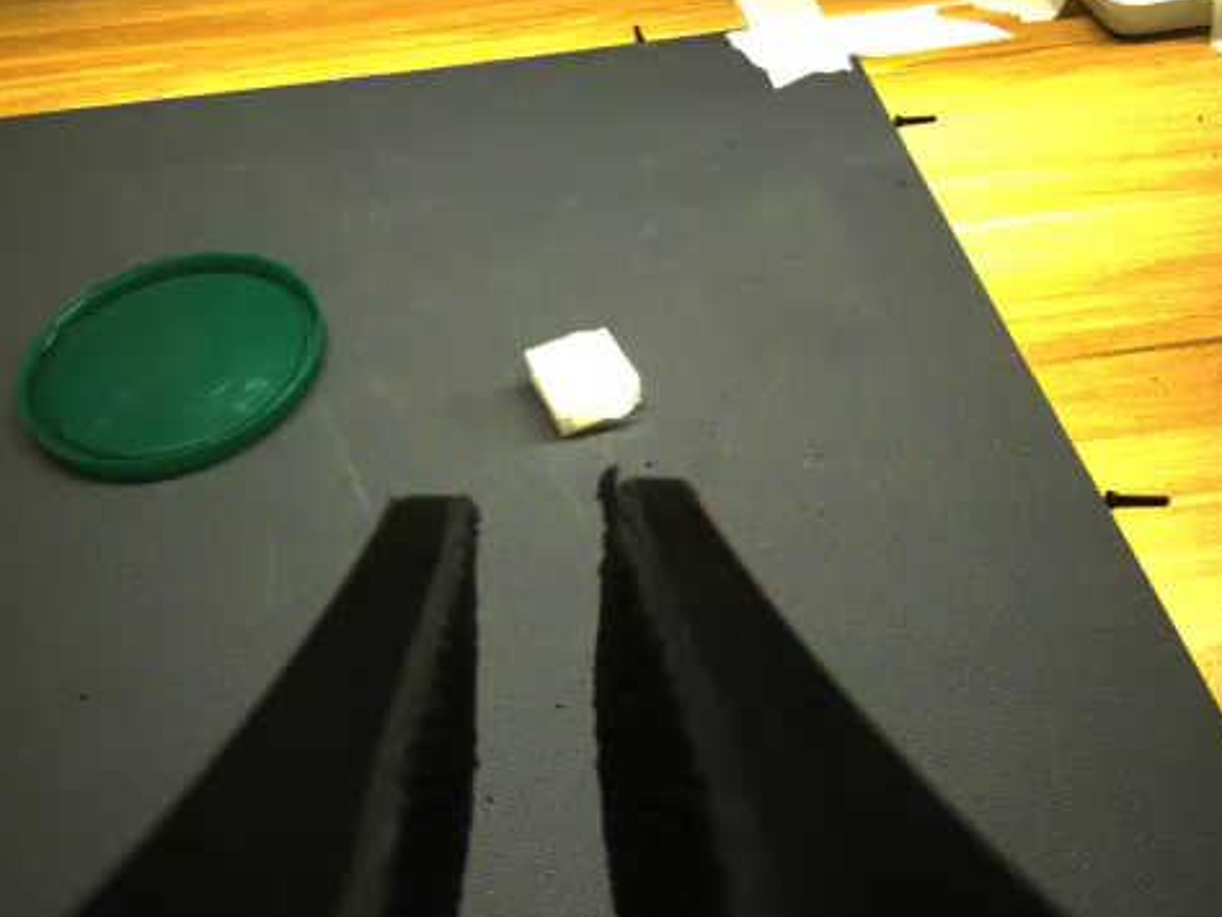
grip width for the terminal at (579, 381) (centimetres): 2
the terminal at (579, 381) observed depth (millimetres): 354
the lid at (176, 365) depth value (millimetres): 384
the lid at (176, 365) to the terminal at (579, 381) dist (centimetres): 10
